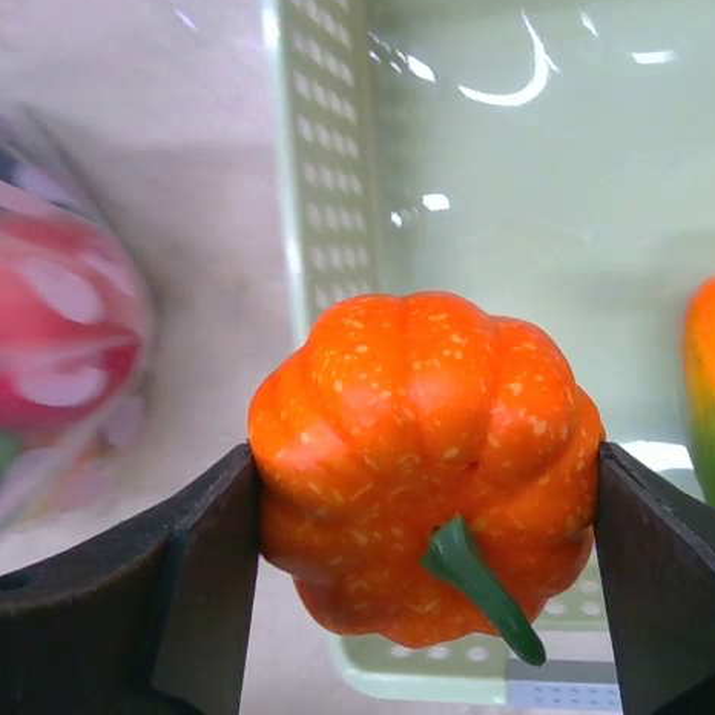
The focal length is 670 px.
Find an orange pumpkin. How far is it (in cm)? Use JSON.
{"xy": [425, 430], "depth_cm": 12.0}
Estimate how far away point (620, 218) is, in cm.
28.3
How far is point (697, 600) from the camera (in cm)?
8.9
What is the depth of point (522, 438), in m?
0.123
